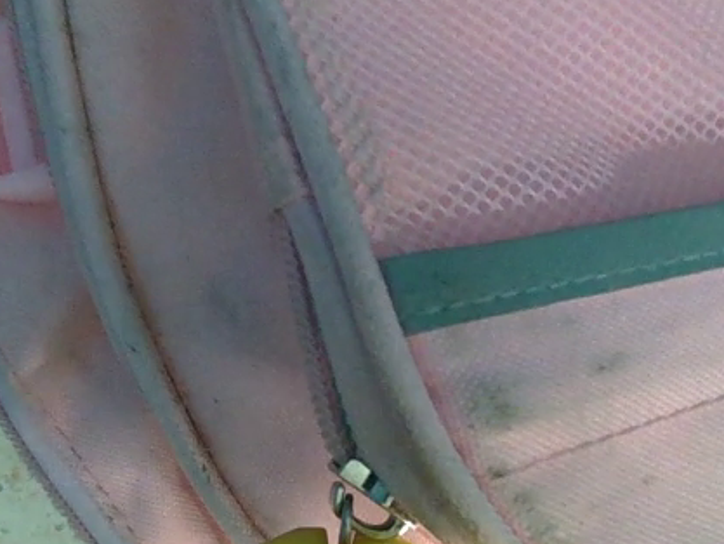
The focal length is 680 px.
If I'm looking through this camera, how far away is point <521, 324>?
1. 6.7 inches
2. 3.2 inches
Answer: 2
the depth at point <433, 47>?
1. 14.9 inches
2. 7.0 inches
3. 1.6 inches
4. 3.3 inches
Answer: 4
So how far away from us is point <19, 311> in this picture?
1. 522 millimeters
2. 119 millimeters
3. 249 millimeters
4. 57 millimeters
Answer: 2
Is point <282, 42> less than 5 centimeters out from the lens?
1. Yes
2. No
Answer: 2
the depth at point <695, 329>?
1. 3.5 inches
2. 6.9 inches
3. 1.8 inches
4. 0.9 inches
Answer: 1
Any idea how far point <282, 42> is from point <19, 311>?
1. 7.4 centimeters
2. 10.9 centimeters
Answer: 1
